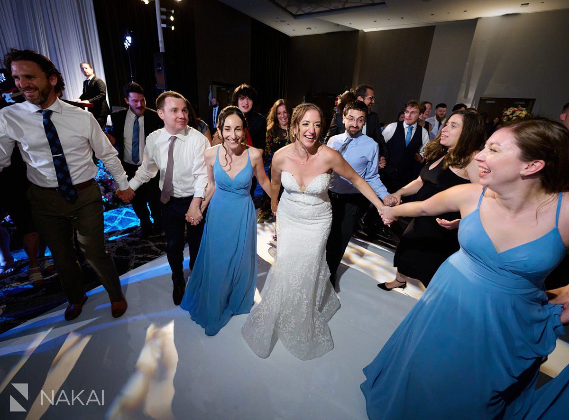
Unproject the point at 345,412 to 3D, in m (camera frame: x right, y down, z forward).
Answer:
(0.40, 1.33, 1.76)

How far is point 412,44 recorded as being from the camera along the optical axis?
413 inches

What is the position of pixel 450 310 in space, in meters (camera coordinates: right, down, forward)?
(0.86, 0.51, 1.38)

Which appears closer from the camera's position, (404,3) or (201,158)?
(201,158)

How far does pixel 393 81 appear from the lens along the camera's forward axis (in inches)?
444

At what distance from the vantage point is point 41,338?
7.18 ft

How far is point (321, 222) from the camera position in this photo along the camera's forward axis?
210cm

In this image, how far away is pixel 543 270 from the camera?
1.16 meters

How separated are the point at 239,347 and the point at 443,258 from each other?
1.85 m

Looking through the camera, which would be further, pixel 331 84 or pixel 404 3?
pixel 331 84

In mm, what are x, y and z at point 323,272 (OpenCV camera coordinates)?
(333, 528, 2281)

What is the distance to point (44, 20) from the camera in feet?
18.7

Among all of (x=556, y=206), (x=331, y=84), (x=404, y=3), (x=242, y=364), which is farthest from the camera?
(x=331, y=84)

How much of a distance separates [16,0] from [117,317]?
6993 mm

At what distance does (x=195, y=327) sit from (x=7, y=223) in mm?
3853

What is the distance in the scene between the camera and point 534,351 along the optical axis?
1.28m

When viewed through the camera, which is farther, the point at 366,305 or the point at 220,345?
the point at 366,305

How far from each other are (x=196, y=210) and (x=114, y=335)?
1239mm

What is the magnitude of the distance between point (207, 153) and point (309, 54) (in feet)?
41.3

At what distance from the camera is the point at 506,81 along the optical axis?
8.79 m

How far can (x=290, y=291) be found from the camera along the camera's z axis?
208 cm

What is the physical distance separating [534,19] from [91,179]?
12.1m

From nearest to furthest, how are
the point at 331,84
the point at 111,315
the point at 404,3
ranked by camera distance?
the point at 111,315
the point at 404,3
the point at 331,84
